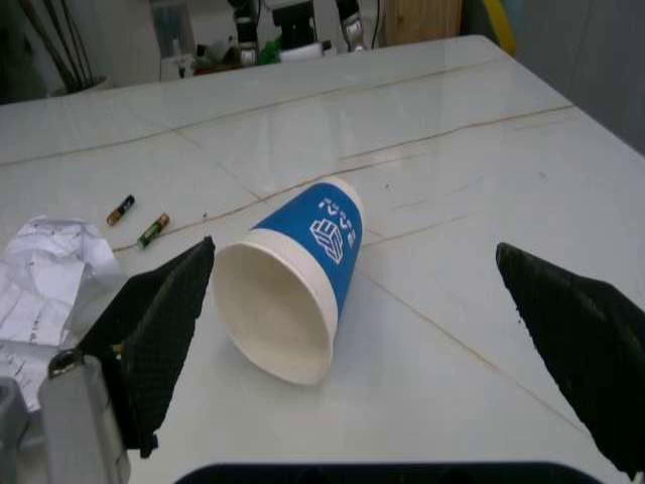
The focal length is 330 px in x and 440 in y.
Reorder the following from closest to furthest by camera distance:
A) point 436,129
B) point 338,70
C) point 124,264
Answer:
point 124,264 → point 436,129 → point 338,70

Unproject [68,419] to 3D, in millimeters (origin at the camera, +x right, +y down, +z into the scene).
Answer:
(-47, 25, 61)

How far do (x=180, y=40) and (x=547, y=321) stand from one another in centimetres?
204.2

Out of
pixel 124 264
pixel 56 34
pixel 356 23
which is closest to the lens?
pixel 124 264

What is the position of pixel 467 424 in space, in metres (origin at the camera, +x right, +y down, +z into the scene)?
(0.086, 0.079, 0.189)

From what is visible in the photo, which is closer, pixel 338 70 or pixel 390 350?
pixel 390 350

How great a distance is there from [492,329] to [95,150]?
637 millimetres

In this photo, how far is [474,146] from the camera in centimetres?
40.1

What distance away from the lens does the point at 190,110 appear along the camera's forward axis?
2.081 ft

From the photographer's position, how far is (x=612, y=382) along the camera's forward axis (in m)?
0.073

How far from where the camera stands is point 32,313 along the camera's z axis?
221mm

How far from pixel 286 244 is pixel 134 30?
2.653 meters

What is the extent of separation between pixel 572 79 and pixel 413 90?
36.59 inches

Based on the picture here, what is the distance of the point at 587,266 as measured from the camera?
0.834ft

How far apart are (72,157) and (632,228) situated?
2.478ft

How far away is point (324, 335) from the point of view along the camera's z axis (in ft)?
0.645

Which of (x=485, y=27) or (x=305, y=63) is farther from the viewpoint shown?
(x=485, y=27)

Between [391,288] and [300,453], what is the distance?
0.120m

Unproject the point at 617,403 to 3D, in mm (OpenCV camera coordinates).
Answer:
(67, 27, 72)

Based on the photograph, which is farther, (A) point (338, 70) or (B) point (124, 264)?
(A) point (338, 70)

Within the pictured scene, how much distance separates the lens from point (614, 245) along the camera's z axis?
26.6 centimetres

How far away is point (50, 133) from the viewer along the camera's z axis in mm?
669

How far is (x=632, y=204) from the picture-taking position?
296 mm
